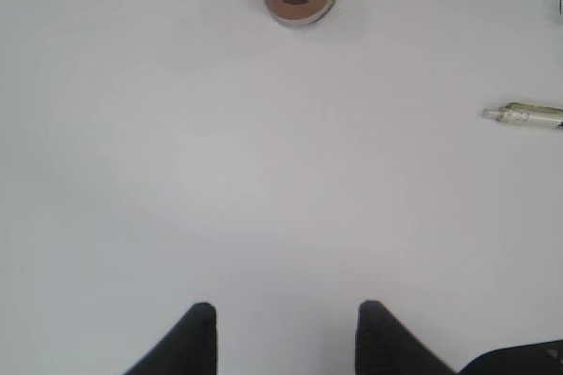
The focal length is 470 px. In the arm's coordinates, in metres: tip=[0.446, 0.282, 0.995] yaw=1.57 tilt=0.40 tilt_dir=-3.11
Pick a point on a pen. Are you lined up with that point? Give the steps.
Pen: at (534, 116)
Where the gripper would land: (286, 264)
Gap right in the picture ~ 0.179 m
Gap up in the picture ~ 0.110 m
Picture right, in the arm's axes = (cos(yaw), sin(yaw)) = (cos(1.57), sin(1.57)) = (0.001, 1.000)
Picture up, in the arm's axes = (-sin(yaw), cos(yaw)) = (-1.000, 0.001)
Move = gap right * picture right + gap up * picture up = 0.179 * (0.001, 1.000) + 0.110 * (-1.000, 0.001) = (-0.110, 0.179) m
New position = tip + move = (0.446, 0.282) + (-0.110, 0.179) = (0.336, 0.461) m
Distance to move = sqrt((-0.110)**2 + 0.179**2) = 0.210 m
Lined up (within 0.02 m)? 0.210 >= 0.02, so no
